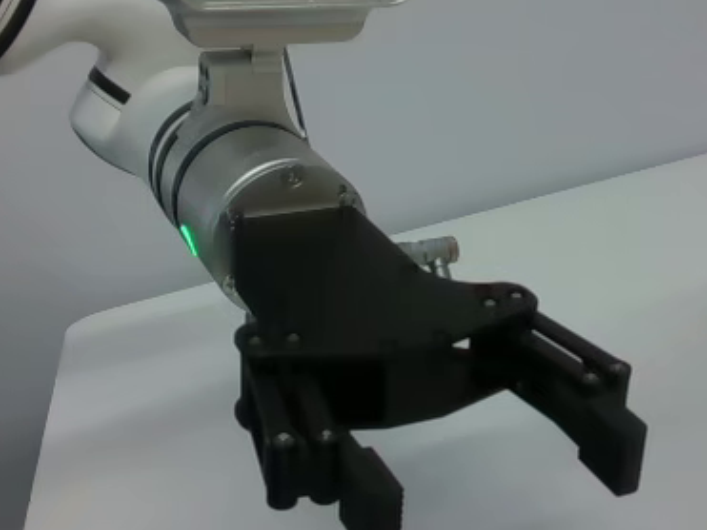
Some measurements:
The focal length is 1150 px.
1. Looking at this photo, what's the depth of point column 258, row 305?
approx. 0.347 m
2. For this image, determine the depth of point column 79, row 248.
approx. 0.857 m
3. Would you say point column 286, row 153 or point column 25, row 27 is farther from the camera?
point column 25, row 27
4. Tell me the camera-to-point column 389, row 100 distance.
approx. 0.864 m
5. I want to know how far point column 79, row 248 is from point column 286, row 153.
approx. 0.486 m
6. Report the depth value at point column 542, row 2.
approx. 0.862 m
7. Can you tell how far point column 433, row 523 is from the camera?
approx. 0.454 m
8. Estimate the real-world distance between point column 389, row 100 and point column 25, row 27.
approx. 0.388 m
